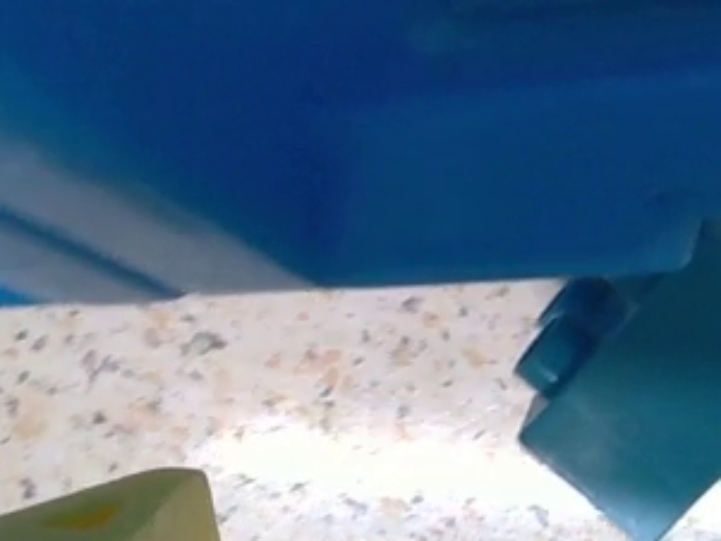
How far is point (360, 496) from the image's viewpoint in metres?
0.15

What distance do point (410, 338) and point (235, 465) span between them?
0.122ft

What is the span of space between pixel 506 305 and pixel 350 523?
0.04 m

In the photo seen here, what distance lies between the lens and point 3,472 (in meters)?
0.17

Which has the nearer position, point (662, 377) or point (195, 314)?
point (662, 377)

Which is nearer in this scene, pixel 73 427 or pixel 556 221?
pixel 556 221

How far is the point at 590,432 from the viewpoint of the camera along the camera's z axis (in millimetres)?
101

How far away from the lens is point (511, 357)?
0.446 ft

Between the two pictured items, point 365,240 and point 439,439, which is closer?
point 365,240

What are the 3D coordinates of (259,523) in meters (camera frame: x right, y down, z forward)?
(-0.015, 0.040, 0.158)

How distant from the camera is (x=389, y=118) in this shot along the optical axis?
0.239 ft

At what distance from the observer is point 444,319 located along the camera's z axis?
137 mm

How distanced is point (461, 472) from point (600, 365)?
5.0cm

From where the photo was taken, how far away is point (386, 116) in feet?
0.24

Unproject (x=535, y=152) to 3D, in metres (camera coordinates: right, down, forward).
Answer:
(0.013, -0.009, 0.070)

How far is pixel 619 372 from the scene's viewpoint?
3.87 inches

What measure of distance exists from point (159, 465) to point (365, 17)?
0.316 ft

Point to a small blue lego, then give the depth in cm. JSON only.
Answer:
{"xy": [681, 386], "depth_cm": 9.7}
